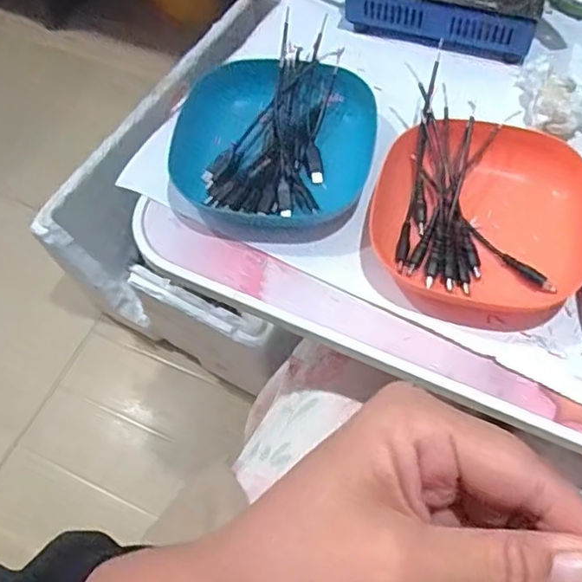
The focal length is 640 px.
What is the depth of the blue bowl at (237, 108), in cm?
45.2
